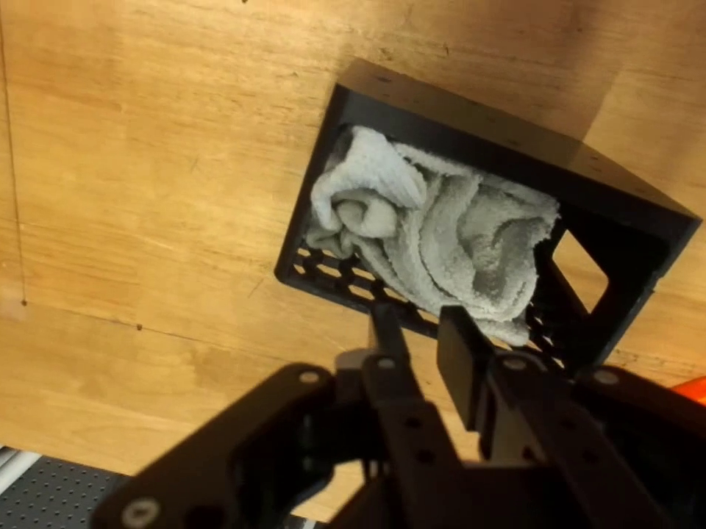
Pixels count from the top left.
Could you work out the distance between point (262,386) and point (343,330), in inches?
~10.2 inches
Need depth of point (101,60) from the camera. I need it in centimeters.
~31.1 centimeters
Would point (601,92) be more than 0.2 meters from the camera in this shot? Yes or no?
yes
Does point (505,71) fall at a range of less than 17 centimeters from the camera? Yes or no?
no
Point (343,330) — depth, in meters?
~0.375 meters
